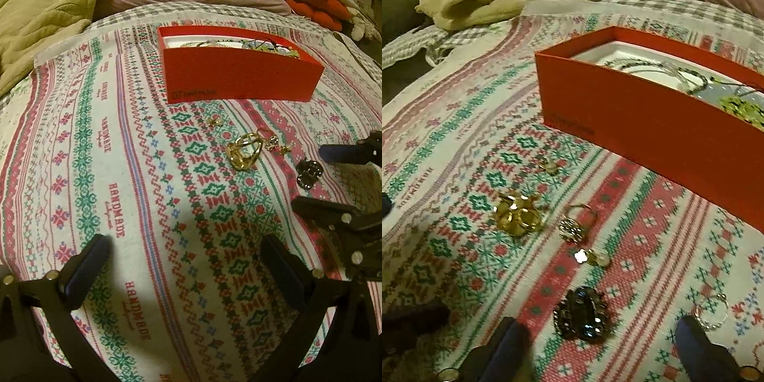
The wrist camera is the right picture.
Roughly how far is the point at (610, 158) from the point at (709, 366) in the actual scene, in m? 0.132 m
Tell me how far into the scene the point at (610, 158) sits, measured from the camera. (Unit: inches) 6.7 in
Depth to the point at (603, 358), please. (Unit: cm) 9.7 cm
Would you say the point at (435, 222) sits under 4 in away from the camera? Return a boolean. False
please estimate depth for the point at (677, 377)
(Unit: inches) 3.4 in
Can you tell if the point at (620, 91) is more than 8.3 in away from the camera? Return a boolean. False
